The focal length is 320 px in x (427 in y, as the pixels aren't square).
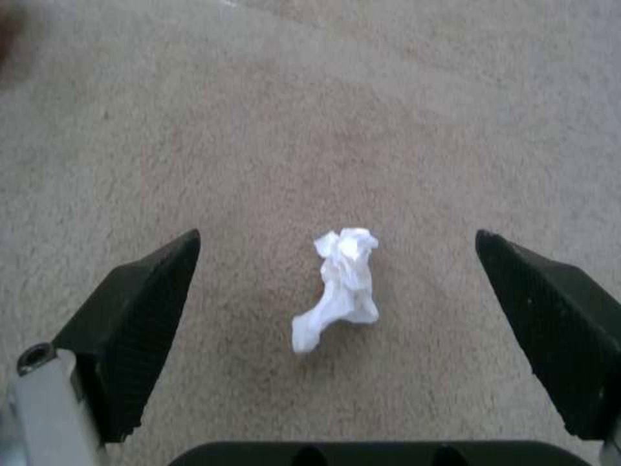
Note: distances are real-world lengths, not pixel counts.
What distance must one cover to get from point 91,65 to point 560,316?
11.82 inches

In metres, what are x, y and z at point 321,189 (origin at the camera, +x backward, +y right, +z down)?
(-0.222, 0.008, -0.023)

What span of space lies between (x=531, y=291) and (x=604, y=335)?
2.2 cm

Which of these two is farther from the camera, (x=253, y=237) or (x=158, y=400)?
(x=253, y=237)

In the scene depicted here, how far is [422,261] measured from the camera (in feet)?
0.690

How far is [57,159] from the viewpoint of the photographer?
204mm

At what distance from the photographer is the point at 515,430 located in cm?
17.7

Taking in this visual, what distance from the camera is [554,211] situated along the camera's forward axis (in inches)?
9.48

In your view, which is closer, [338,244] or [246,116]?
[338,244]

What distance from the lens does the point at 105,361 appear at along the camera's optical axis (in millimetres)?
69

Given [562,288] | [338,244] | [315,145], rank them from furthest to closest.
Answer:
[315,145] > [338,244] > [562,288]

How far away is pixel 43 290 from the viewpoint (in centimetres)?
17.3

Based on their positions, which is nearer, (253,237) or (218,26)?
(253,237)

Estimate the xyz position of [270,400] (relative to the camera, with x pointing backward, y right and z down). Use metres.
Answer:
(-0.169, -0.022, 0.067)

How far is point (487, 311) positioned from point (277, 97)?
7.46 inches

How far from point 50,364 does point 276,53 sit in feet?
0.812

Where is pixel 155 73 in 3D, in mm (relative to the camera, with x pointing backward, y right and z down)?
(-243, -120, -93)

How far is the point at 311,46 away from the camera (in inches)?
10.96

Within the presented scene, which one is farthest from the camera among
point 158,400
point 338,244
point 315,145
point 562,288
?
point 315,145

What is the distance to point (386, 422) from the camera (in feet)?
0.559

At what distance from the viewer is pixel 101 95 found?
0.749 ft

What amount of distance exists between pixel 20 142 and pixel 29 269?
7.4cm

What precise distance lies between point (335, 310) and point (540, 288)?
102 millimetres
